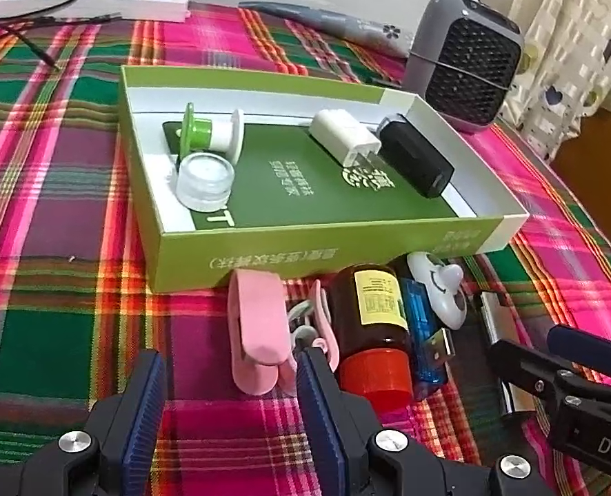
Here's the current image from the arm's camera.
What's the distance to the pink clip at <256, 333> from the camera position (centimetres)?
14.4 cm

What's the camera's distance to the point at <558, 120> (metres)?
0.911 m

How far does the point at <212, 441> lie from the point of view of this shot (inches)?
5.2 in

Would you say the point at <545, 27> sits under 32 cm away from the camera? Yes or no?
No

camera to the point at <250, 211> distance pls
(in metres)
0.216 m

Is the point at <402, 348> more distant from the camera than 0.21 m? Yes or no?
No

